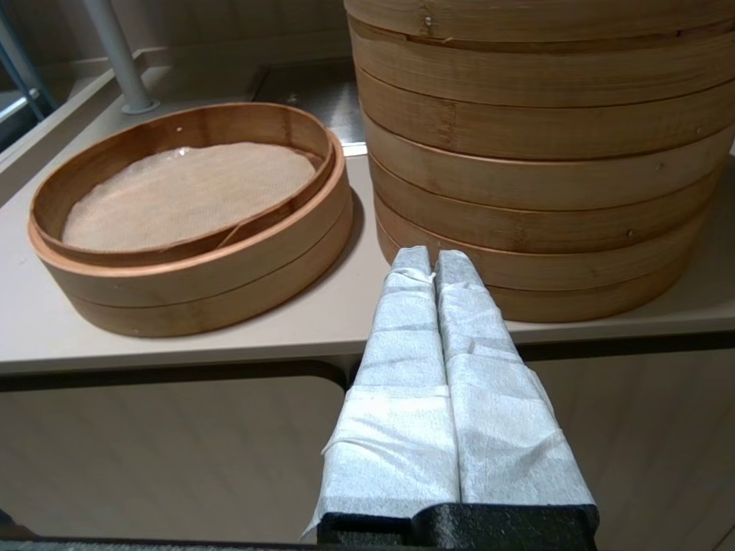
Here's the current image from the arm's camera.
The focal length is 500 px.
- Is the spot at pixel [664, 198] less than 170 millimetres out from the lens? Yes or no?
- No
- If you measured from the camera, how much farther would the spot at pixel [197, 34] be than the spot at pixel [204, 381]? Roughly is fine.
- About 506 millimetres
- Depth estimate for the spot at pixel [249, 348], please. Roughly is fine.
- About 371 millimetres
- Please report the distance between the lens and the spot at pixel [174, 114]. Roughly is fine.
- About 535 millimetres
